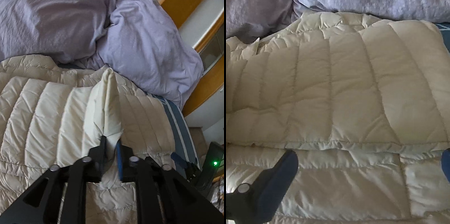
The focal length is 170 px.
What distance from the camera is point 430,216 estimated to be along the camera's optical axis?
0.10 m

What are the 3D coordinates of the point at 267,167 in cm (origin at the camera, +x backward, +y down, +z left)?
(-15.0, 5.2, 6.9)

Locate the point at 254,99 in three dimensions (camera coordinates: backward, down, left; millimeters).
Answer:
(-195, -14, 103)

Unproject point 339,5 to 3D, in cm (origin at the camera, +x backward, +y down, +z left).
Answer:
(-27.6, -19.6, 0.4)

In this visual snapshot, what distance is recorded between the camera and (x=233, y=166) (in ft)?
0.51

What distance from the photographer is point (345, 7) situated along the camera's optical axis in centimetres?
27.8

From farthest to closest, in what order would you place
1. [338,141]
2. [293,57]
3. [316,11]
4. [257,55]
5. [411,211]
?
[316,11] → [257,55] → [293,57] → [338,141] → [411,211]

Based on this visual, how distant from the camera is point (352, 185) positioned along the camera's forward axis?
125 millimetres

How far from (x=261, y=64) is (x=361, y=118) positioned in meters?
0.18

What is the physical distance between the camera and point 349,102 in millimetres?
157

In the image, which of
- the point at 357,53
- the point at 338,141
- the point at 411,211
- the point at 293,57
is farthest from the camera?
the point at 293,57

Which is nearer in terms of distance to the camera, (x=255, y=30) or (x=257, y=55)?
(x=257, y=55)

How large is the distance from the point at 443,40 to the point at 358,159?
9.92 inches

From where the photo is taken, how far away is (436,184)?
109 mm

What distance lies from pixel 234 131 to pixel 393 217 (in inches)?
7.30

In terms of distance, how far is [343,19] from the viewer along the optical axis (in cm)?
26.6

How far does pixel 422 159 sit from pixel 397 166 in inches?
0.84

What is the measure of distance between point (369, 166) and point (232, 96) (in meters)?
0.20

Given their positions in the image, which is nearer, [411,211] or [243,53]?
[411,211]

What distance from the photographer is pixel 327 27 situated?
0.27 metres

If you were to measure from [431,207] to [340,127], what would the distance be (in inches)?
3.86

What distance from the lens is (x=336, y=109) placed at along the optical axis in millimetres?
156

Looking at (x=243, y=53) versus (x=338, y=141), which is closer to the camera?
(x=338, y=141)
